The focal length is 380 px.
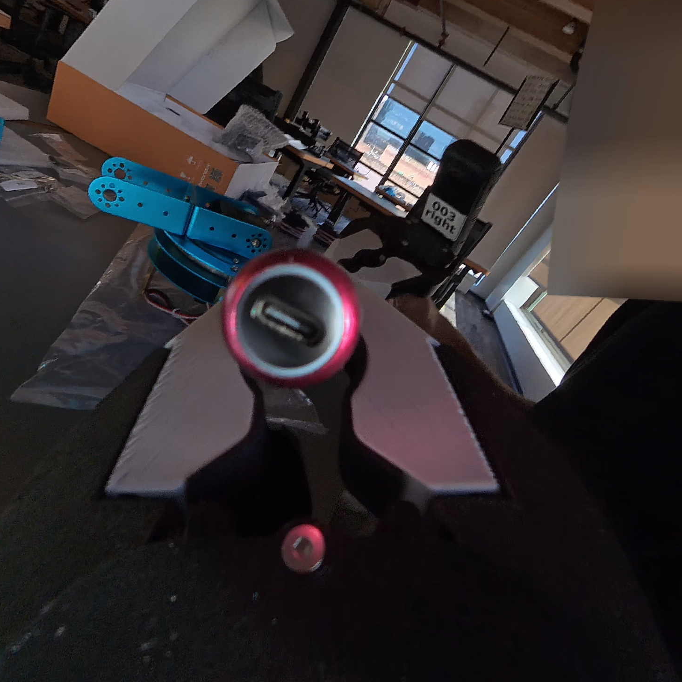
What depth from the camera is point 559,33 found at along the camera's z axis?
4315mm

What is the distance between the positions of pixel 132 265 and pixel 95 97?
35.3cm

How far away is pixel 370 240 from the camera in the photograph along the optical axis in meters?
0.31

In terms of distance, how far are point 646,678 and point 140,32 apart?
670 millimetres

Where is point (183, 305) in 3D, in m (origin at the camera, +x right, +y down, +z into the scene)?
(-0.144, -0.033, 0.326)

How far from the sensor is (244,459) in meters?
0.07

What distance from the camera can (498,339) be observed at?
4.60 m

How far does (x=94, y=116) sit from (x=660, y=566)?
0.74 m

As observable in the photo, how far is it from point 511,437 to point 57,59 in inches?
171.10

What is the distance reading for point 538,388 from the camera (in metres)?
3.13

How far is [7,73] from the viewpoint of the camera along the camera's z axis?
2521 mm

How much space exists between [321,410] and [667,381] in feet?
0.77

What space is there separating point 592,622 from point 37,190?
1.553 feet

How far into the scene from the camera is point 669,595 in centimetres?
22.0

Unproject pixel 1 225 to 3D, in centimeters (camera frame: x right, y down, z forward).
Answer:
(-27.5, -9.4, 27.3)

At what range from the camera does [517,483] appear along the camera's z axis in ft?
0.23

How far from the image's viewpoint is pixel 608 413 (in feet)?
0.94

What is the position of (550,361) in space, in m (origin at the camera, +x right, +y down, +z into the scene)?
(1.729, 0.141, 3.368)
